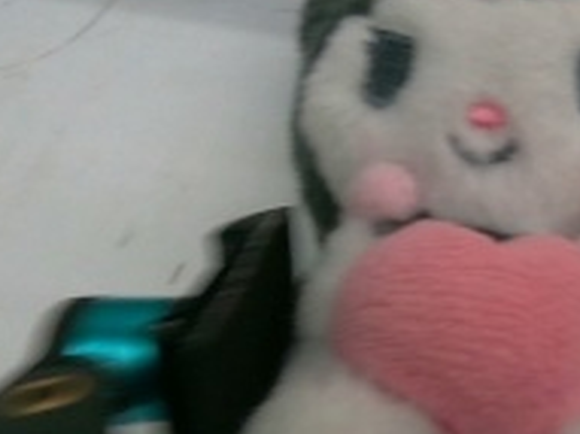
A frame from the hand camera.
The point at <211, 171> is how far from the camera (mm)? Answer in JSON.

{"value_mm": 147}

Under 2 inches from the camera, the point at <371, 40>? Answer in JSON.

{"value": false}

